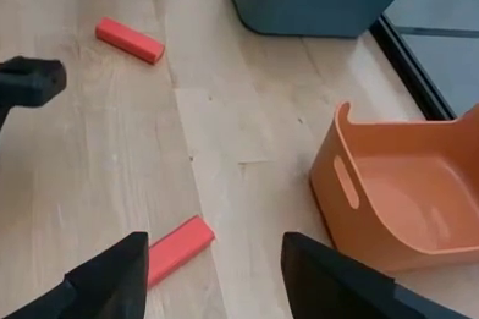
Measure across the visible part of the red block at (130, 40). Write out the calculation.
Actual span ~ 7.7 cm
Edges: (98, 25), (161, 55)
Span in the image = sqrt((161 - 98)**2 + (55 - 25)**2) = 70 px
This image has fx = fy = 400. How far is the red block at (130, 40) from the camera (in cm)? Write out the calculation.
Depth = focal length * actual span / span in the image = 400 * 7.7 / 70 = 44.0 cm
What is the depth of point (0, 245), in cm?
29.6
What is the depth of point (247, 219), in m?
0.35
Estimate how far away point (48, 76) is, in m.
0.25
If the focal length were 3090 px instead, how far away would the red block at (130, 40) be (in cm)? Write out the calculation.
Depth = focal length * actual span / span in the image = 3090 * 7.7 / 70 = 339.9 cm
